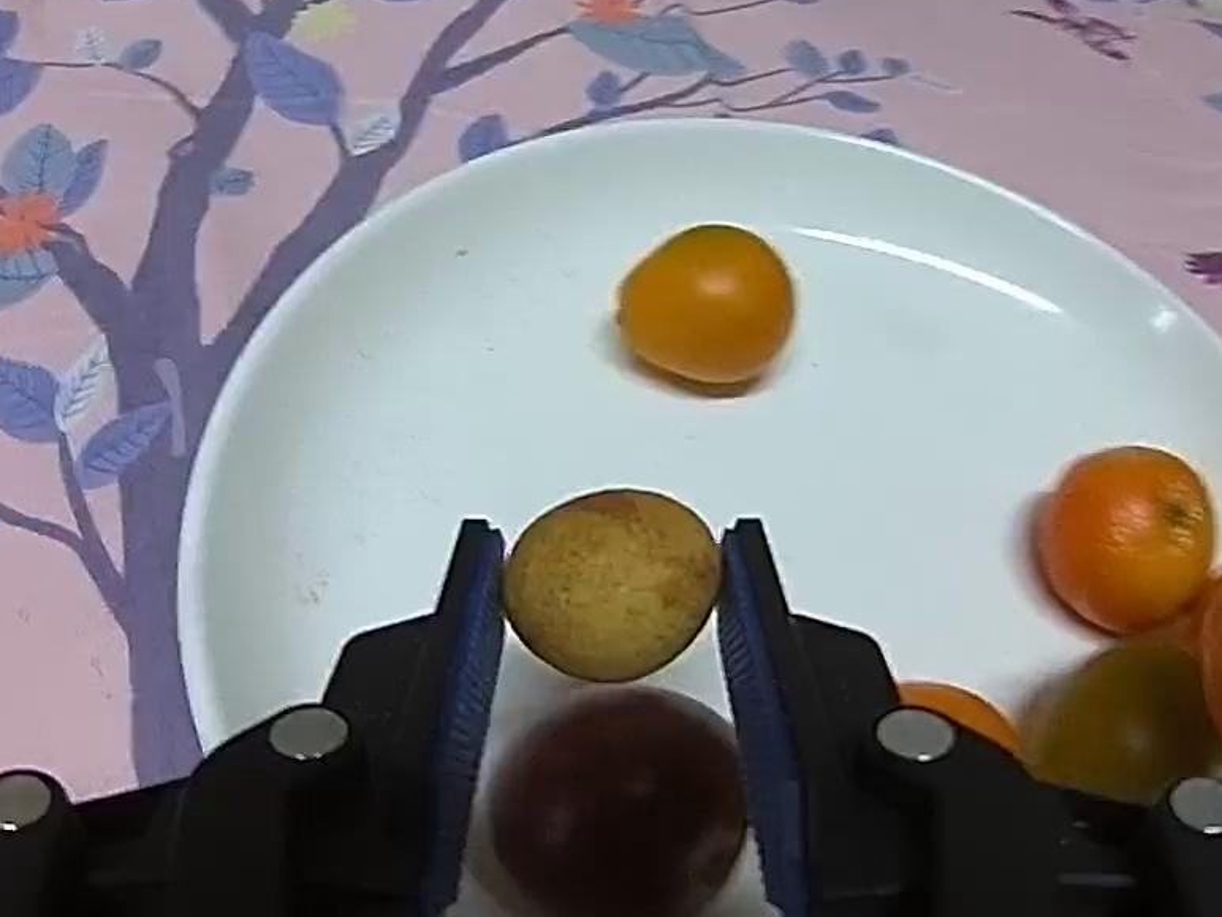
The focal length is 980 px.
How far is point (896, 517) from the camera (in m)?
0.215
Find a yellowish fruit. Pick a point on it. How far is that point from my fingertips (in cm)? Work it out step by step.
Where the fingertips would meet: pixel (605, 566), depth ~ 13.1 cm
Yellowish fruit: pixel (611, 582), depth ~ 12.4 cm
Forward = object depth - fingertip depth = 12.4 - 13.1 = -0.7 cm
Right of the fingertips ~ 0.1 cm
Down from the fingertips ~ 0.0 cm
Straight-line distance = sqrt(forward**2 + right**2 + down**2) = sqrt((-0.7)**2 + 0.1**2 + 0.0**2) = 0.7 cm
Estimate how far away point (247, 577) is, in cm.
16.0
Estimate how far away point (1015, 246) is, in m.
0.261
